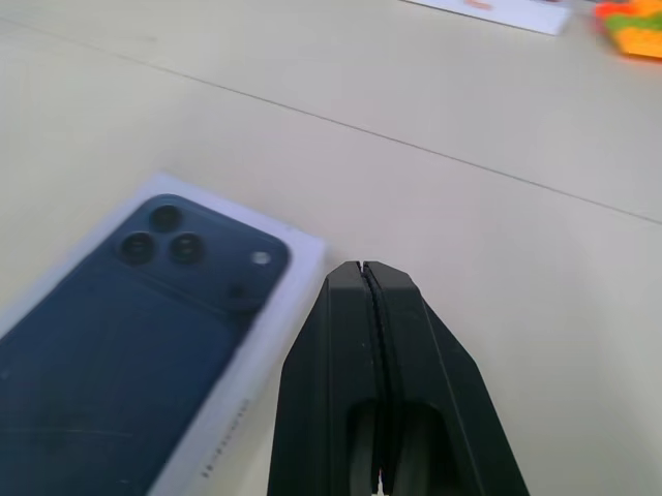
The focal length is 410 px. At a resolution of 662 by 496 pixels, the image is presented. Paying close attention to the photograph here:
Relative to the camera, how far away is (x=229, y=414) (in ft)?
0.468

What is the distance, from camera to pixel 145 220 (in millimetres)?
187

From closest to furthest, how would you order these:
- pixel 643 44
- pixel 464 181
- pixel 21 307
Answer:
pixel 21 307
pixel 464 181
pixel 643 44

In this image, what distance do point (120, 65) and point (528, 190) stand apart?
296 mm

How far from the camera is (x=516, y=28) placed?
15.23 inches

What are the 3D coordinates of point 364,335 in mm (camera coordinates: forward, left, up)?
(67, -6, -14)

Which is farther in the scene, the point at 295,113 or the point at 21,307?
the point at 295,113

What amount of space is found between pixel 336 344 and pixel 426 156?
213mm

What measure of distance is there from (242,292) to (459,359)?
0.383 feet

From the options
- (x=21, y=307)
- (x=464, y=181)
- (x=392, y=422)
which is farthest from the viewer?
(x=464, y=181)

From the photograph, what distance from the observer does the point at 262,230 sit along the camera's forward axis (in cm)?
19.3

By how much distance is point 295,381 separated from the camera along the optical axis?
6.2 centimetres

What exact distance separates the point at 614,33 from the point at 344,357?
0.463 metres

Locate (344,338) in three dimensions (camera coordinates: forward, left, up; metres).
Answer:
(0.066, -0.003, -0.015)

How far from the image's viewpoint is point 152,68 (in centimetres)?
29.8

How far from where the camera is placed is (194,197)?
0.204 meters

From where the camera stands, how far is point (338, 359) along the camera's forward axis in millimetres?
62

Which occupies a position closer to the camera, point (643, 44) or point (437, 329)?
point (437, 329)

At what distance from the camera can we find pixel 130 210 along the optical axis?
0.191m

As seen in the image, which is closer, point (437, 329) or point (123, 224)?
point (437, 329)

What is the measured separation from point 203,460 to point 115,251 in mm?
95

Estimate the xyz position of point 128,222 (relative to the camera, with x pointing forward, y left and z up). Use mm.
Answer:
(185, 90, 12)
